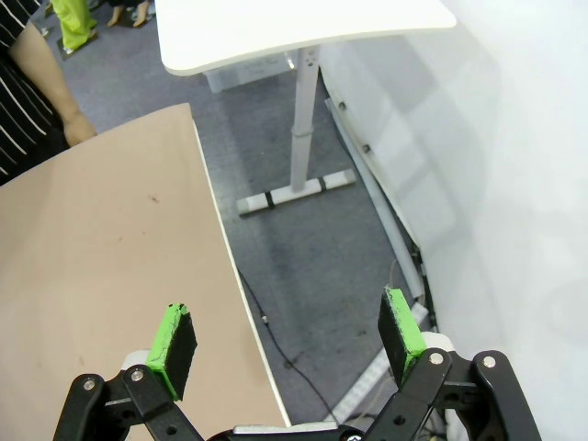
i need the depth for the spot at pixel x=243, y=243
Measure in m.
About 1.33 m.
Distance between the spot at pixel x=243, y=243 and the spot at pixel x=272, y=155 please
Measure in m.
Best guess: 0.43 m.
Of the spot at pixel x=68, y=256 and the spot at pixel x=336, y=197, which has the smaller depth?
The spot at pixel x=68, y=256, I think.
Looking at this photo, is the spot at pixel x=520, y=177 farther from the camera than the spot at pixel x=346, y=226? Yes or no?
no
